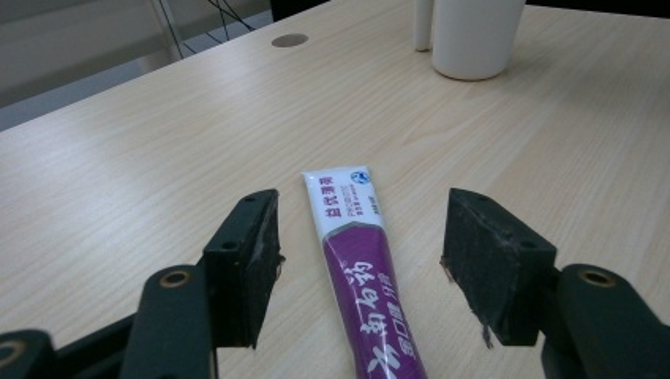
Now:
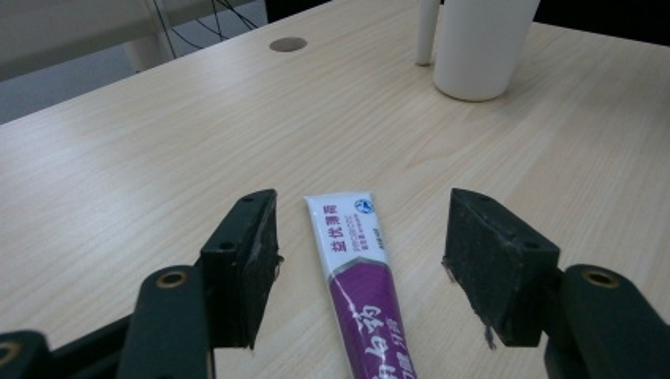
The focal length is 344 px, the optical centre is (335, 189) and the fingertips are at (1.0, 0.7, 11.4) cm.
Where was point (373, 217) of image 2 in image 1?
[369, 186]
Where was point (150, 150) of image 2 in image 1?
[154, 141]
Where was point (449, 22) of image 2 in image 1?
[445, 10]
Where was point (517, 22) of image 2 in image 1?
[509, 7]
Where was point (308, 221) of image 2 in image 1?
[306, 195]
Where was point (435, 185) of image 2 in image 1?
[433, 158]
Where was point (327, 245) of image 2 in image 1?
[322, 212]
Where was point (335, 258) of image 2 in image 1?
[330, 223]
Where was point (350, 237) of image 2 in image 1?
[344, 204]
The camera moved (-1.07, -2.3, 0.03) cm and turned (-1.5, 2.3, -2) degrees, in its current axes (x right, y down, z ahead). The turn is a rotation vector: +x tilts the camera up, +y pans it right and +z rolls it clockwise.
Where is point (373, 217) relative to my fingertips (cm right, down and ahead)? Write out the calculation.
In image 1: (369, 186)
Lens distortion: small
With the camera's turn undone = (369, 186) rotated by (1.5, -2.3, 2) degrees = (355, 178)
Disparity in y = 178 − 217 = -39 px
Pixels from centre = 178 − 189 = -11 px
Depth = (focal length × move down − pixels from centre × move ahead) ÷ disparity = (344 × (-2.3) − (-11) × 0.03) ÷ (-39) = (-791.2 − (-0.33)) ÷ (-39) = -790.87 ÷ (-39) = 20.3 cm
Right of the camera = (x − centre x) × depth ÷ focal length = (373 − 335) × 20.3 ÷ 344 = 2.2 cm
Down from the camera = (y − centre y) × depth ÷ focal length = (217 − 189) × 20.3 ÷ 344 = 1.7 cm
Offset = (right, down, depth) − fingertips = (2.2, 1.7, 20.3) − (1.0, 0.7, 11.4) = (1.2, 1.0, 8.9) cm
Would closing now pinch that exact spot? no
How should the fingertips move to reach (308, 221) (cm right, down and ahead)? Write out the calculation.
In image 1: (306, 195)
Lens distortion: small
With the camera's turn undone = (306, 195) rotated by (1.5, -2.3, 2) degrees = (292, 185)
Disparity in y = 185 − 221 = -36 px
Pixels from centre = 185 − 189 = -4 px
Depth = (focal length × move down − pixels from centre × move ahead) ÷ disparity = (344 × (-2.3) − (-4) × 0.03) ÷ (-36) = (-791.2 − (-0.12)) ÷ (-36) = -791.08 ÷ (-36) = 22.0 cm
Right of the camera = (x − centre x) × depth ÷ focal length = (308 − 335) × 22.0 ÷ 344 = -1.7 cm
Down from the camera = (y − centre y) × depth ÷ focal length = (221 − 189) × 22.0 ÷ 344 = 2.0 cm
Offset = (right, down, depth) − fingertips = (-1.7, 2.0, 22.0) − (1.0, 0.7, 11.4) = (-2.7, 1.3, 10.6) cm
Would closing now pinch that exact spot? no
